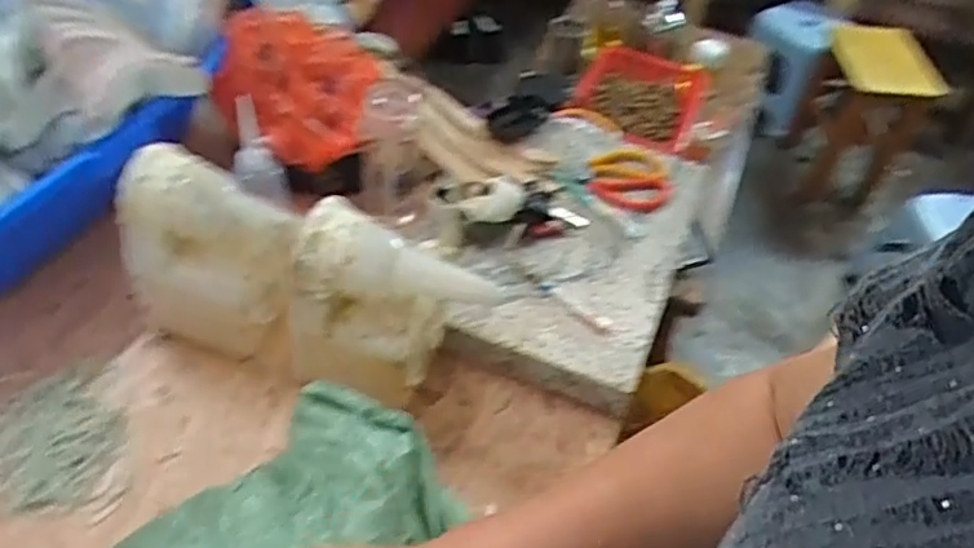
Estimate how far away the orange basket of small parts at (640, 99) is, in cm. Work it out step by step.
Edge pixels: (581, 76), (699, 115)
Actual span ≈ 25.1 cm
Span in pixels = sqrt((699 - 581)^2 + (115 - 76)^2) = 124 px
Focal length ≈ 740 px
Depth = focal length * actual span / span in pixels = 740 * 25.1 / 124 = 149.8 cm
